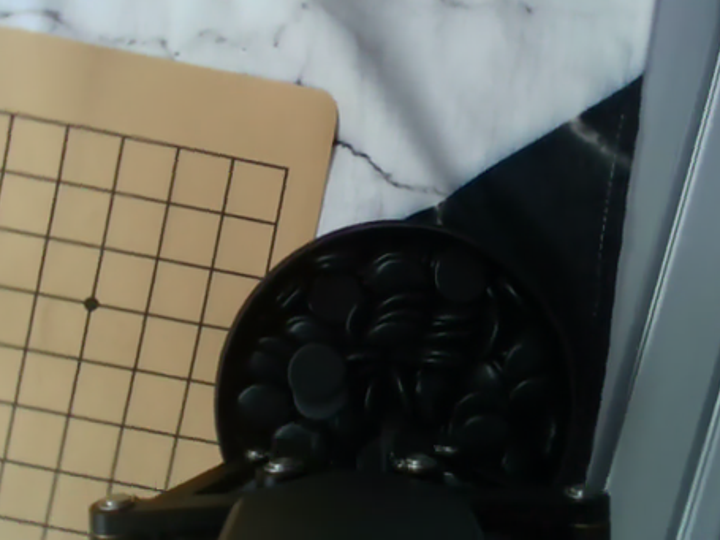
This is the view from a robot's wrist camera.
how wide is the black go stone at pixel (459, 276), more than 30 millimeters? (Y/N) N
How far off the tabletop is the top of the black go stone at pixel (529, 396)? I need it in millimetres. 43
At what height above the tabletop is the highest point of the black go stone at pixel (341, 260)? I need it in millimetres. 41
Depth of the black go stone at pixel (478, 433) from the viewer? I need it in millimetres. 262
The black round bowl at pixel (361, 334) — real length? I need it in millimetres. 123
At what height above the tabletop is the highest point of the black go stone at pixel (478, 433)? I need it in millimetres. 42
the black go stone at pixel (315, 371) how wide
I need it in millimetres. 20
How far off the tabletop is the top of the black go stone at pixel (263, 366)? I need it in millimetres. 43
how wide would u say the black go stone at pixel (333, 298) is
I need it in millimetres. 19
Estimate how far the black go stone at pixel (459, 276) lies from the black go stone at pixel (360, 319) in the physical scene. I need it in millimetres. 40
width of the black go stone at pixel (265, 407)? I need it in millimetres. 18
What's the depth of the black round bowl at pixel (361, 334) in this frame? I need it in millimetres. 263
